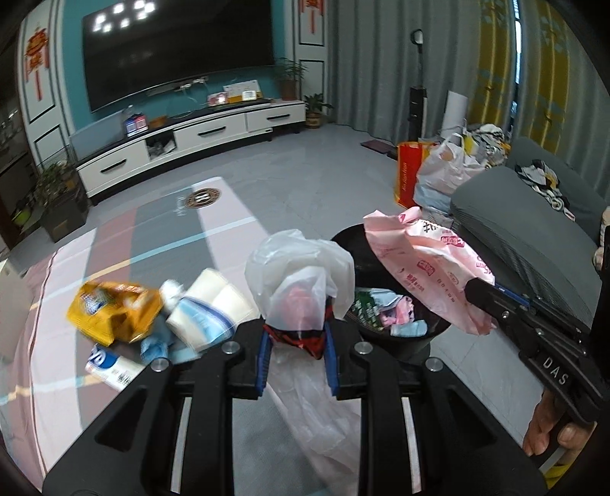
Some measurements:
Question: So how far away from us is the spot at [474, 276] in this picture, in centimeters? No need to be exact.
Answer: 13 centimeters

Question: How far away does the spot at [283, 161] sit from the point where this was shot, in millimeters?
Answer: 1645 millimeters

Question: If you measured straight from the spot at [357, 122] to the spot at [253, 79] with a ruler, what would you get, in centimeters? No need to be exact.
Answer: 118 centimeters

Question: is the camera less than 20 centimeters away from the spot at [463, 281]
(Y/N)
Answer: Y

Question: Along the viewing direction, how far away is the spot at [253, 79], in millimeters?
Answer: 1775 millimeters

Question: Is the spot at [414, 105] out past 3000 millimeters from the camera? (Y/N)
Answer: N

